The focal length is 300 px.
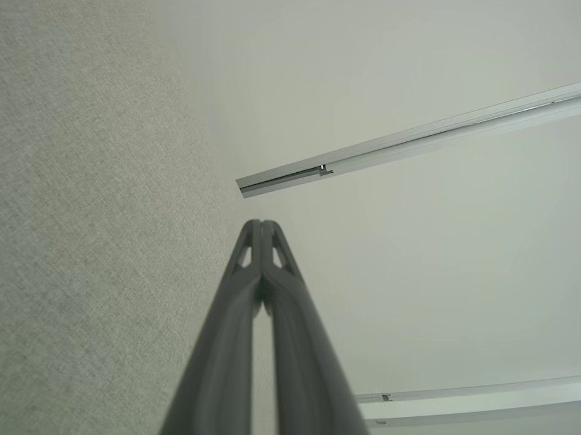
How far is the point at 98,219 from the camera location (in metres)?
0.186

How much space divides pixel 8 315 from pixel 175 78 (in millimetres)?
306

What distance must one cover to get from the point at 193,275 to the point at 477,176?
0.741 meters

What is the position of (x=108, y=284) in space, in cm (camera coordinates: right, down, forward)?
(-11.8, 4.4, 18.3)

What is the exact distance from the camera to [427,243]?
84.7 cm

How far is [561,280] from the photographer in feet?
2.698

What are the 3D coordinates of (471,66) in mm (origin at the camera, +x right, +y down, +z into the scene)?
(377, -316, 623)

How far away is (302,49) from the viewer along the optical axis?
2.036ft

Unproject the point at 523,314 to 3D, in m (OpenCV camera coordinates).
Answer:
(0.663, 0.277, 0.878)

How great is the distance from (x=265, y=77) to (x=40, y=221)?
0.600m

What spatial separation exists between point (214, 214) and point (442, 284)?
79.8 cm

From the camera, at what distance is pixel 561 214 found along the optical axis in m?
0.774

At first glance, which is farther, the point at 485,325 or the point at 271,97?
the point at 485,325

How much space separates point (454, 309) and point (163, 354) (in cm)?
91.9

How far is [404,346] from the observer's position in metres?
1.029

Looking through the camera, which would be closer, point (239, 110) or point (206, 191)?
point (206, 191)

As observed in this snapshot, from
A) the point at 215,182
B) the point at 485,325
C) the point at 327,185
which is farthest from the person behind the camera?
the point at 485,325

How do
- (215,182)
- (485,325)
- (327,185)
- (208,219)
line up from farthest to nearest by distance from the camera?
(485,325) > (327,185) > (215,182) > (208,219)

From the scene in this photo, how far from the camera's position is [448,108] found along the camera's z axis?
669mm

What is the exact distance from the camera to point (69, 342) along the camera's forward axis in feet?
0.500

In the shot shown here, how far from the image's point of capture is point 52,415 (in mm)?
137

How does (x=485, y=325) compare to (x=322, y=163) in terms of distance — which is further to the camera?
(x=485, y=325)

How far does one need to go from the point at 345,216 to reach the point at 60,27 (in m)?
0.721
